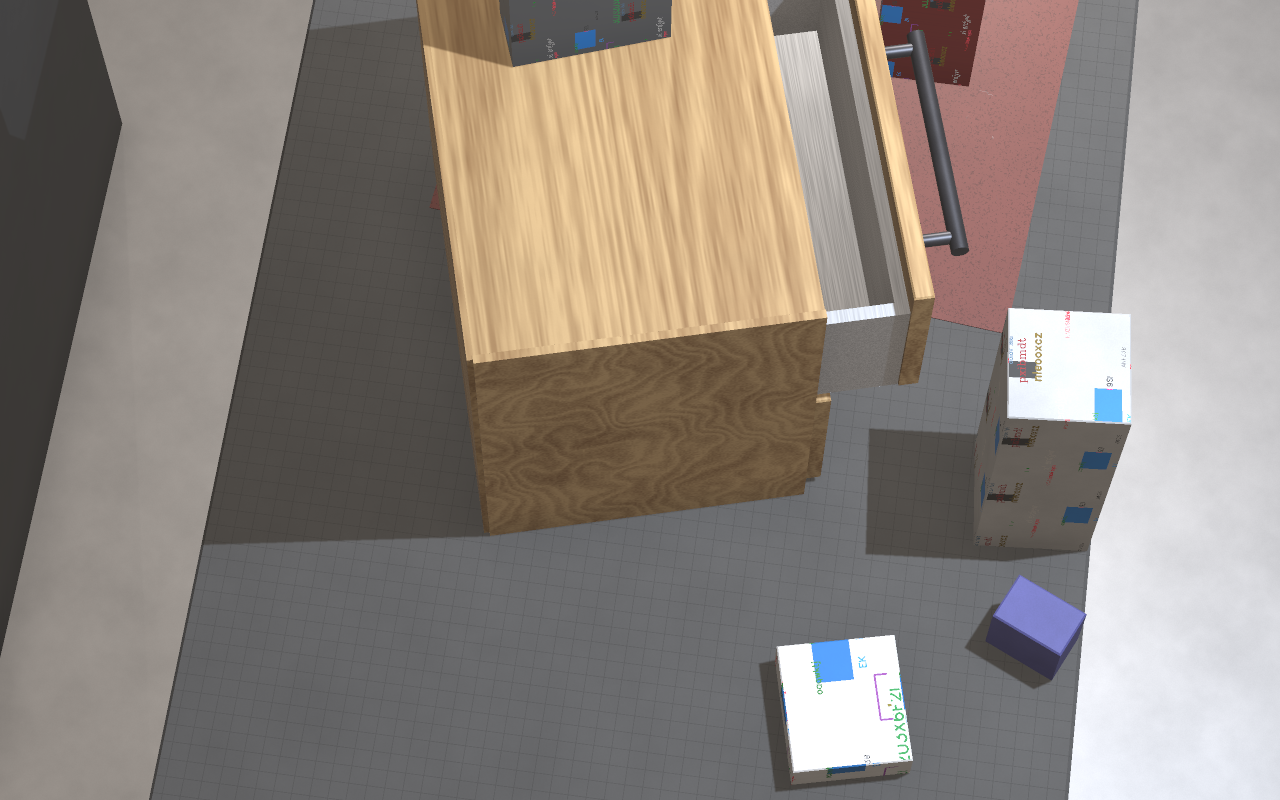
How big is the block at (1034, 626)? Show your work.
Actual size ≈ 5.1 cm
Edge pixels: (999, 605), (1071, 648)
Size in pixels = √((1071 − 999)² + (648 − 605)²) = 84 px
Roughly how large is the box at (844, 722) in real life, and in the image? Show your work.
Actual size ≈ 8.6 cm
Edge pixels: (834, 641), (852, 778)
Size in pixels = √((852 − 834)² + (778 − 641)²) = 138 px
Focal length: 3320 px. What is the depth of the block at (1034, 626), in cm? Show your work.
Distance = focal length × actual size / size in pixels = 3320 × 5.1 / 84 = 201.6 cm
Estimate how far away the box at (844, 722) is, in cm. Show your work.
Distance = focal length × actual size / size in pixels = 3320 × 8.6 / 138 = 206.9 cm
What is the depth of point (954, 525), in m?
2.09
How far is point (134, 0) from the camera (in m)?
3.04
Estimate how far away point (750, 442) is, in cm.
201.2
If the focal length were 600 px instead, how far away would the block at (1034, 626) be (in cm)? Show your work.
Distance = focal length × actual size / size in pixels = 600 × 5.1 / 84 = 36.4 cm
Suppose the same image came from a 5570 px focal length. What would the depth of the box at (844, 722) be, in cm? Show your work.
Distance = focal length × actual size / size in pixels = 5570 × 8.6 / 138 = 347.1 cm
